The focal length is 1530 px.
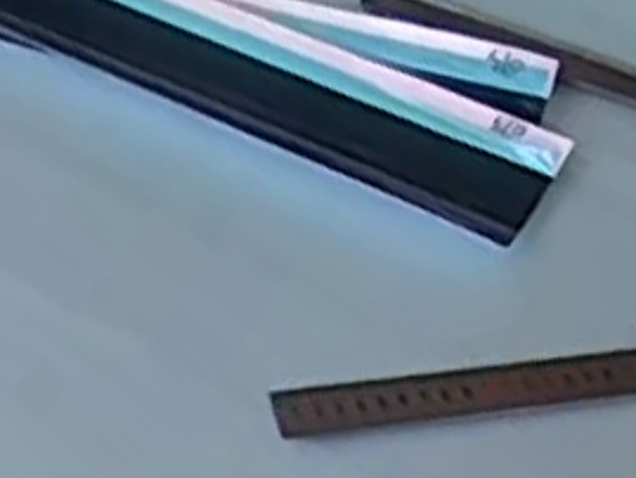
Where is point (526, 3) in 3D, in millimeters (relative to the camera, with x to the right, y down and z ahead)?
(136, -154, 1029)

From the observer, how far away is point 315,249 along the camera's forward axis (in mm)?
771

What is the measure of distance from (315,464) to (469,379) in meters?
0.090

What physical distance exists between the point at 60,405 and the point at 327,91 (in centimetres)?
26.4

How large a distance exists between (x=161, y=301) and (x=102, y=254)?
0.143 feet

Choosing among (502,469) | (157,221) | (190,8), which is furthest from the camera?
(190,8)

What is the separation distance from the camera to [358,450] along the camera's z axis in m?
0.667

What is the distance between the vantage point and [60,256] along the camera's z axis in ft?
2.393

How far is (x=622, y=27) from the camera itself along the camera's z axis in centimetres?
101.1

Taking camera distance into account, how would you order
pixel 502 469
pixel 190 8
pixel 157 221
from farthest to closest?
pixel 190 8
pixel 157 221
pixel 502 469

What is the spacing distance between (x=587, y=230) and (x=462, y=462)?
0.223 metres

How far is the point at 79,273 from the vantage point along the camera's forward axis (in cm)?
72.3

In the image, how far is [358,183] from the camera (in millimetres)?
774

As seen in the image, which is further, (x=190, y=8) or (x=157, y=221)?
(x=190, y=8)

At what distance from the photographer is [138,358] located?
2.233 ft

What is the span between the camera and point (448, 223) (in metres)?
0.774

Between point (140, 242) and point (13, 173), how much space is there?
8.2 cm

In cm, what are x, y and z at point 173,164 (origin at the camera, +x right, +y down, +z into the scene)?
(-7.3, -3.8, 77.7)

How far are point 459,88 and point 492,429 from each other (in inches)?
9.28

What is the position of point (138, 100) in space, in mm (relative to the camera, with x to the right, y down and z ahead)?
(-93, -72, 796)

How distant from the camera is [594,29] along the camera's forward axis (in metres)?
1.016
